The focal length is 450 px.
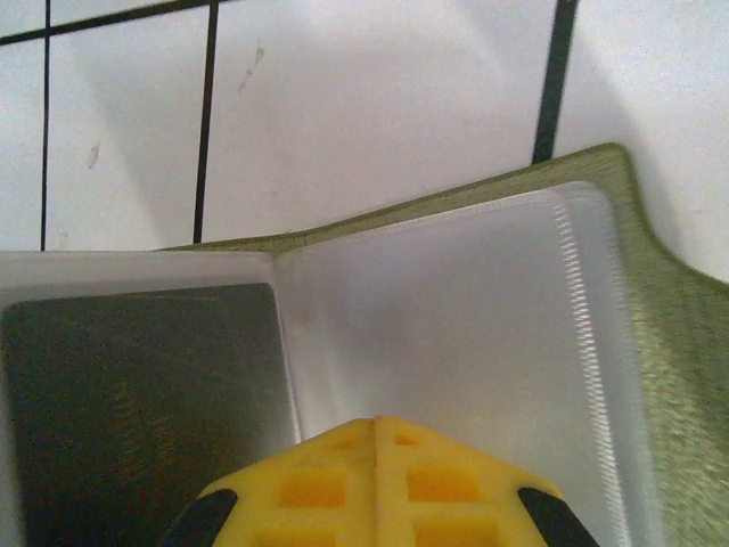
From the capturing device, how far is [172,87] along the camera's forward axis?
14.3 centimetres

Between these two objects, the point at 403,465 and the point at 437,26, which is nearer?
the point at 403,465

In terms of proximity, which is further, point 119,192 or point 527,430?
point 119,192

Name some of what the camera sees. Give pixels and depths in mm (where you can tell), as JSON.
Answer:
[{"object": "dark grey card", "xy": [137, 399]}, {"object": "white tiled table", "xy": [376, 101], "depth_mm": 106}, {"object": "card holder", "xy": [478, 319], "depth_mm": 95}]

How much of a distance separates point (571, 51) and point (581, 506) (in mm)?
87

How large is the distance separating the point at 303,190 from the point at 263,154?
0.058ft

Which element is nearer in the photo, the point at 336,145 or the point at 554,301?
the point at 554,301

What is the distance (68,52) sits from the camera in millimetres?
173

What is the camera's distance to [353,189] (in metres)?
0.110

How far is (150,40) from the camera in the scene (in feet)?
0.484

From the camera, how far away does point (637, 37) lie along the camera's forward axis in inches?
3.09

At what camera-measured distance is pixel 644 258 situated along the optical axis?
79 millimetres

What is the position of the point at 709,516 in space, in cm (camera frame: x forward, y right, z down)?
(7.2, 5.6, 3.8)

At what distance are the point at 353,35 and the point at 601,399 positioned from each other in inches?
3.82

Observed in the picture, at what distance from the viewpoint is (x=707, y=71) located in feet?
0.242

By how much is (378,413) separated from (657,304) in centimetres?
6.4

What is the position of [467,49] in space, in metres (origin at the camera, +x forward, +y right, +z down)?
(0.094, 0.022, -0.048)

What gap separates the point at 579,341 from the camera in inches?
3.36
